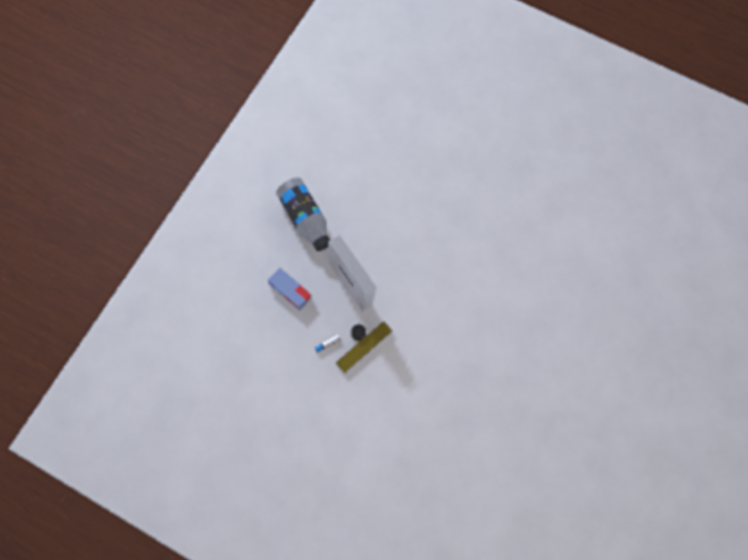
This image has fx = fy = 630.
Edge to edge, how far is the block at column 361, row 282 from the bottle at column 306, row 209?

1.9 centimetres

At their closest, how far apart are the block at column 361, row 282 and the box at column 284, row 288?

5.7 centimetres

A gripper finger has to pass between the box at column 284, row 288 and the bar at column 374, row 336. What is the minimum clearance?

10.4 centimetres

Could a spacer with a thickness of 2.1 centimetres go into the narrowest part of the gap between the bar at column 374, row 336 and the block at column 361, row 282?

yes

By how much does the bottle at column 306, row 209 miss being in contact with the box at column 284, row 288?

6.0 centimetres

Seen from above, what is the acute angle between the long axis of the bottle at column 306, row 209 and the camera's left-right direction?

60°

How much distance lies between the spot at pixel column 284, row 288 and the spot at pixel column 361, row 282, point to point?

14.2 centimetres

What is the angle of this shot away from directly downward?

18°

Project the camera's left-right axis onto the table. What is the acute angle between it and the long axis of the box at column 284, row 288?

41°

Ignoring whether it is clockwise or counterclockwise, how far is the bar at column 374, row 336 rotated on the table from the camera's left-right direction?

42°

